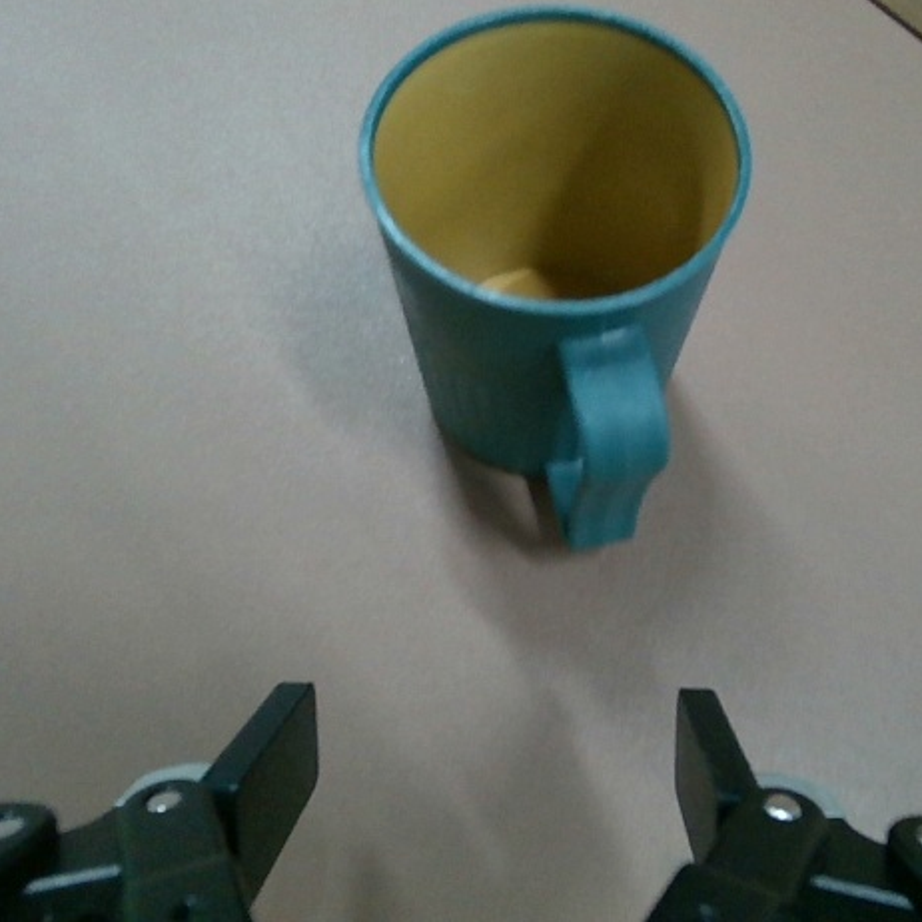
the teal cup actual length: 0.120 m
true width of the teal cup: 0.069 m
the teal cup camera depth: 0.213 m
